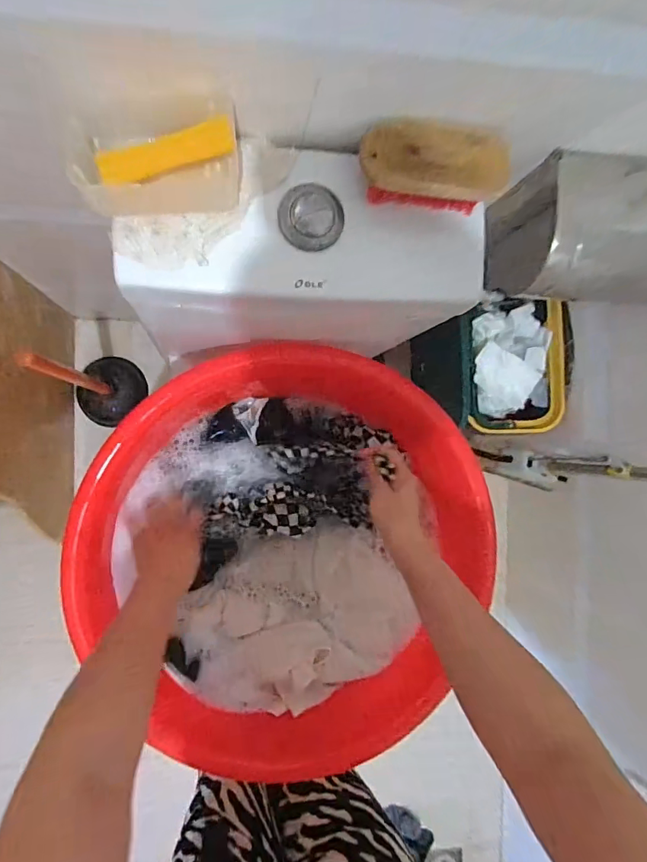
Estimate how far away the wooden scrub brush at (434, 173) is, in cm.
39.7
